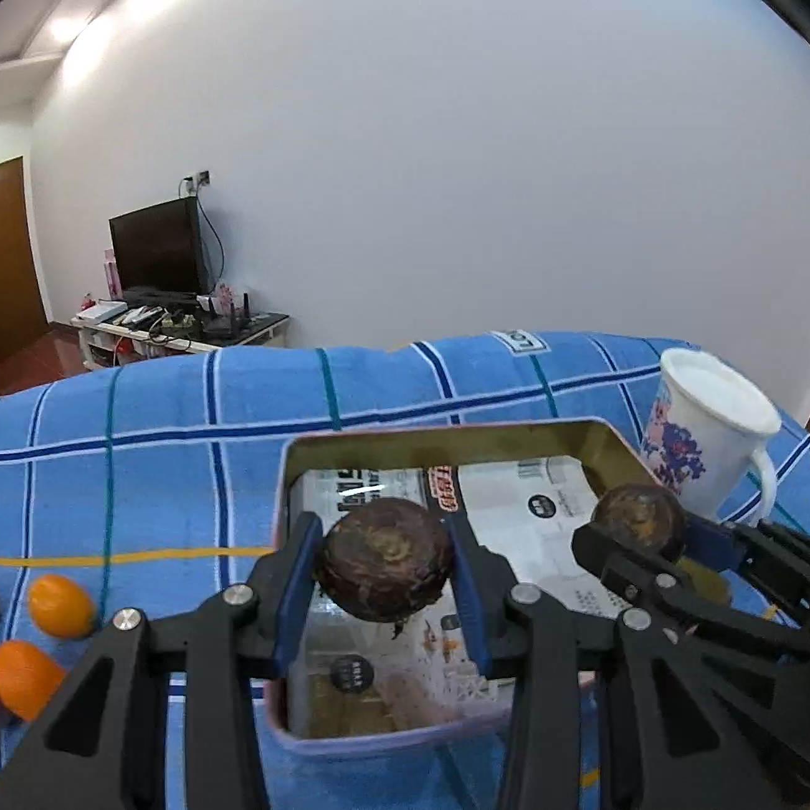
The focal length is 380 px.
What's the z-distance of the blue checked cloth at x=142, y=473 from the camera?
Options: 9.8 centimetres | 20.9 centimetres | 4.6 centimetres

20.9 centimetres

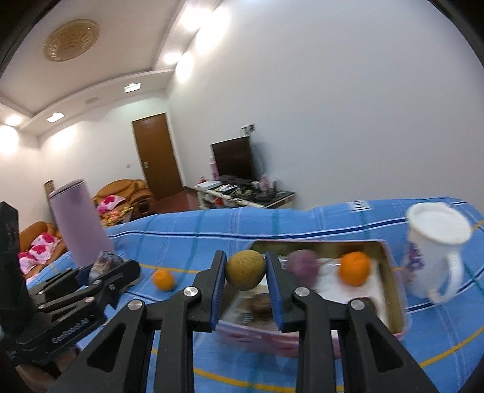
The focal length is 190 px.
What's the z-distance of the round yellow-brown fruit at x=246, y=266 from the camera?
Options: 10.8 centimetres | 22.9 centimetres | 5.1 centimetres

10.8 centimetres

